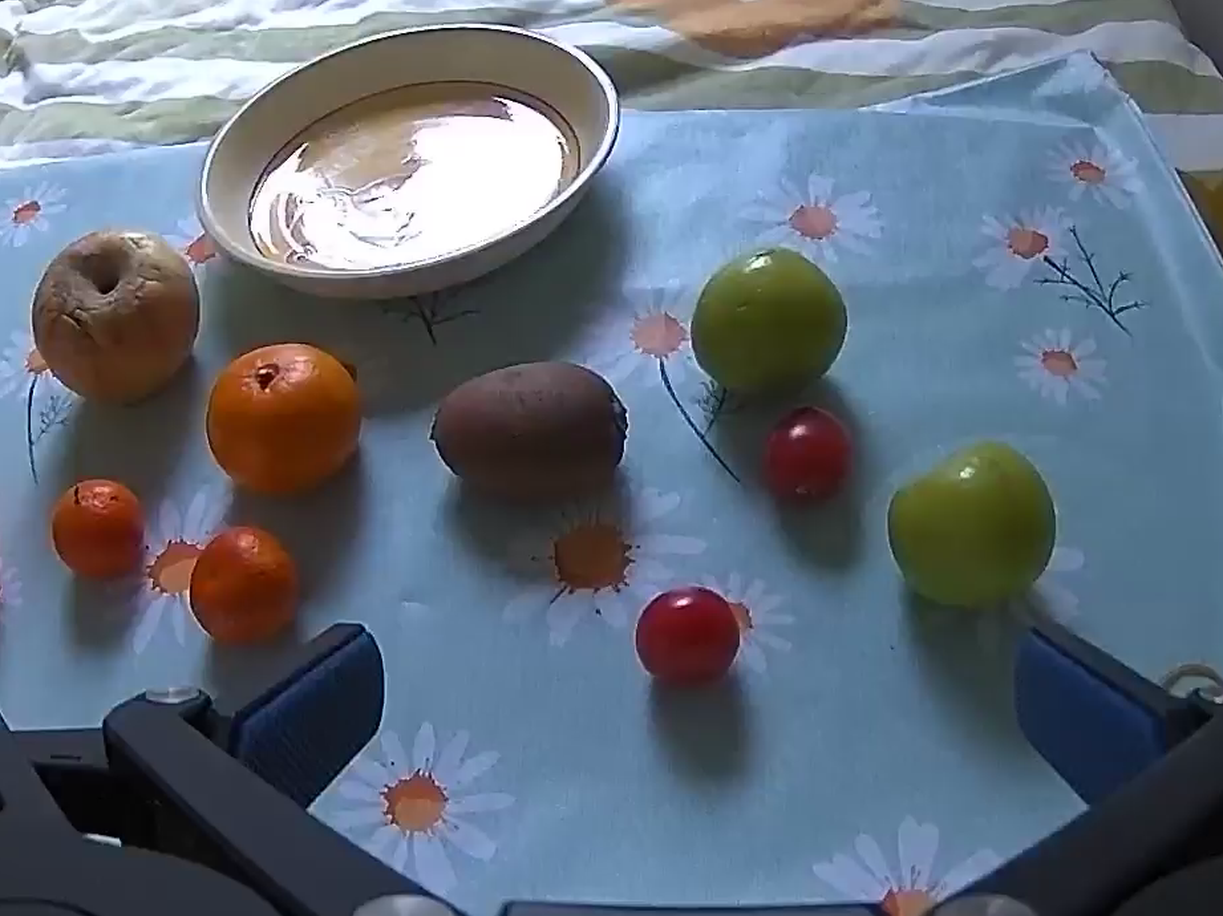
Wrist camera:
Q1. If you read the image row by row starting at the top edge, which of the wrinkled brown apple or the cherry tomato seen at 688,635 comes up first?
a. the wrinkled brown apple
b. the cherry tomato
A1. a. the wrinkled brown apple

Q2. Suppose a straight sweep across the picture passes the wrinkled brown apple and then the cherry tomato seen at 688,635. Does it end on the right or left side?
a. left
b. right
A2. b. right

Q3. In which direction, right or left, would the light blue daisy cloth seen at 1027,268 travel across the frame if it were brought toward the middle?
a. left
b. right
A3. a. left

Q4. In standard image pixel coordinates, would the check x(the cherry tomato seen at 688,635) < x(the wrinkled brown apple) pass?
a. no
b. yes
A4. a. no

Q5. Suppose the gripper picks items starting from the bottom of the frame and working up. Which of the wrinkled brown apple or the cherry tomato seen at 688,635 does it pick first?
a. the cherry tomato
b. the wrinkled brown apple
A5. a. the cherry tomato

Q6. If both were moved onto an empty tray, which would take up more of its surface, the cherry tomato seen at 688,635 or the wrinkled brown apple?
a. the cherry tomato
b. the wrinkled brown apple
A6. b. the wrinkled brown apple

